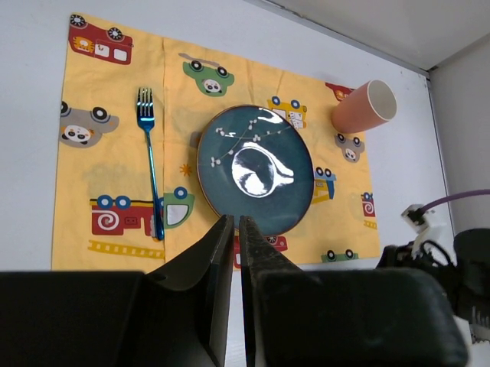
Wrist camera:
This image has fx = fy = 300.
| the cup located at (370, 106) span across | 79 millimeters. |
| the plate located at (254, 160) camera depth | 493 millimeters. |
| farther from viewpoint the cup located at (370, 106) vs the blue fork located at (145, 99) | The cup. |
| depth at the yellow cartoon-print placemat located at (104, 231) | 372 millimeters. |
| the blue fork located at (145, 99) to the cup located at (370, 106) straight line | 375 millimeters. |
